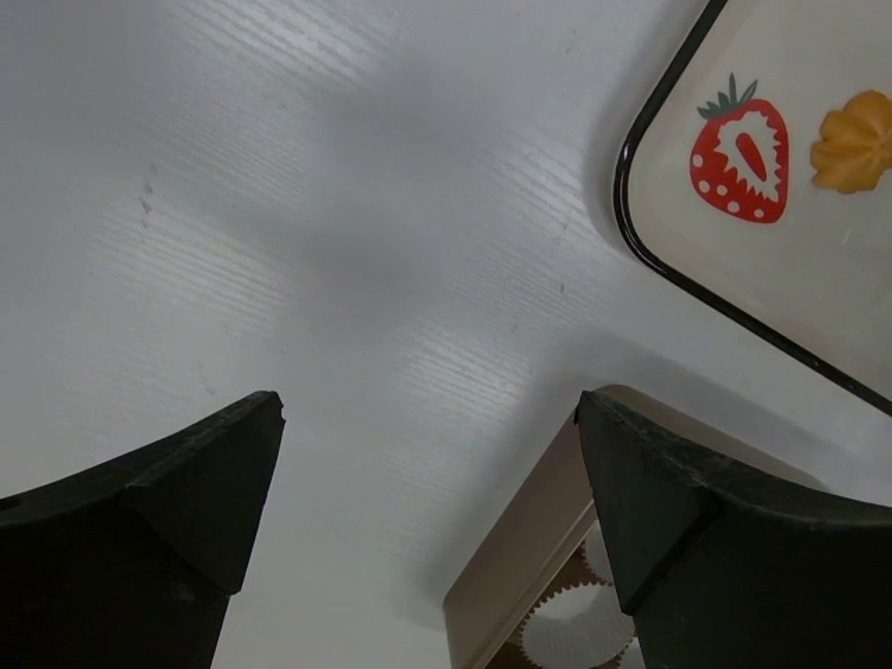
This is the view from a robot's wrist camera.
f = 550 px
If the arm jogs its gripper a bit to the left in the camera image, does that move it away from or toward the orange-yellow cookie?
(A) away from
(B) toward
A
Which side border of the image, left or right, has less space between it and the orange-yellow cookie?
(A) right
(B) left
A
